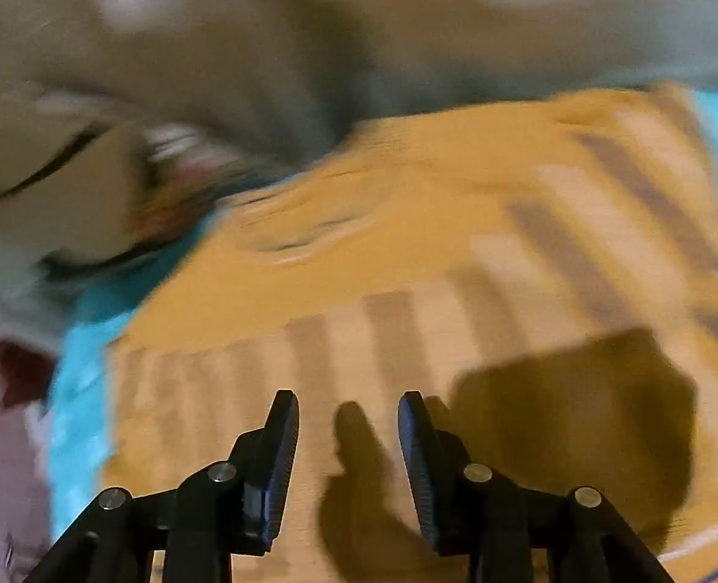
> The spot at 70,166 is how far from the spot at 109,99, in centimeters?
about 6.4 cm
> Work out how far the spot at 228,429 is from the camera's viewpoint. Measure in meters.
about 0.186 m
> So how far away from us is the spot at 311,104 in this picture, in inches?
about 10.2 in
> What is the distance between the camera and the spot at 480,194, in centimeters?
about 17.2 cm
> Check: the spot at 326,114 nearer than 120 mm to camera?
no
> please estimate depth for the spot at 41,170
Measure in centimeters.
about 16.5 cm
